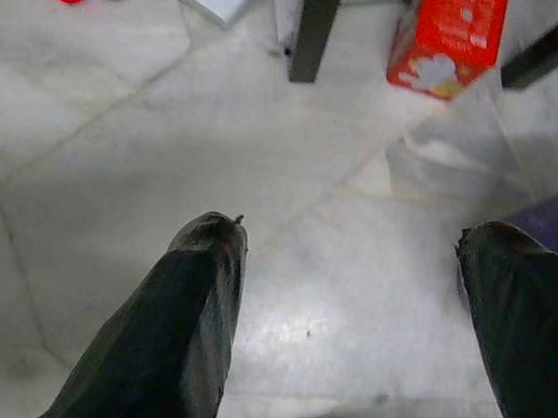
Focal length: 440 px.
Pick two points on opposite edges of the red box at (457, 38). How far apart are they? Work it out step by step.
Actual size ~ 14.9 cm
Edges: (400, 19), (499, 52)
Apparent size = sqrt((499 - 400)**2 + (52 - 19)**2) = 104 px
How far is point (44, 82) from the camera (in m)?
0.586
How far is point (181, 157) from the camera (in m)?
0.609
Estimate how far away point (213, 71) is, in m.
0.621
